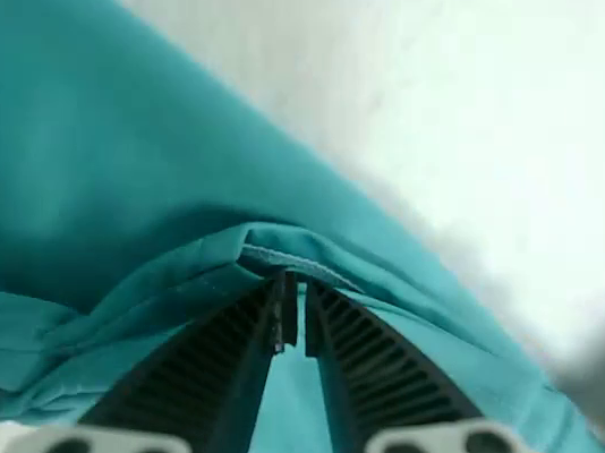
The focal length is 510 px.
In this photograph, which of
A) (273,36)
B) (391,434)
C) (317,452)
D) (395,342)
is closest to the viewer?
(391,434)

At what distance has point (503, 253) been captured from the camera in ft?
0.50

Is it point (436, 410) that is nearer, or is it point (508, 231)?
point (436, 410)

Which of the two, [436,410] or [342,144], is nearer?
[436,410]

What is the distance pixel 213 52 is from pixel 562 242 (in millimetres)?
114

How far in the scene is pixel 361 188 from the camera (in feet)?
0.48

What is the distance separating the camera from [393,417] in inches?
3.35

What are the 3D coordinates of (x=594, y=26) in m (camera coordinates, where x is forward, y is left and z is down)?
(0.131, -0.077, -0.053)

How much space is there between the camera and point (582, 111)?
0.14 meters

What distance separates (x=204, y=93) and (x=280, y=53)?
0.02m

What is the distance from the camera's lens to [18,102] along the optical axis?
13.2 cm

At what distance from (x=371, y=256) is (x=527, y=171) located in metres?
0.05

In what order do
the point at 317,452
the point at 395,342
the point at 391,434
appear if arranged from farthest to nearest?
the point at 317,452
the point at 395,342
the point at 391,434

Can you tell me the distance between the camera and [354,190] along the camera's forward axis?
5.50 inches

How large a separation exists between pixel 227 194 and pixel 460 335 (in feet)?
0.26

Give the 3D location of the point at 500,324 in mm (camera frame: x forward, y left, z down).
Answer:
(159, -62, 31)

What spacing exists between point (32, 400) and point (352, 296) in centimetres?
9.4

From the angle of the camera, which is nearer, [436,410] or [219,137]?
[436,410]

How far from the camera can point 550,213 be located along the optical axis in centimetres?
14.8

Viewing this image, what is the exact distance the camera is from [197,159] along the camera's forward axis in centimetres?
13.6

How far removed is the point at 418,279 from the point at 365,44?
0.07 metres

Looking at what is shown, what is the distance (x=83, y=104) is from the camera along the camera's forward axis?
132mm

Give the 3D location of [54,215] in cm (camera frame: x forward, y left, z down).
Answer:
(14.0, 6.6, -0.3)
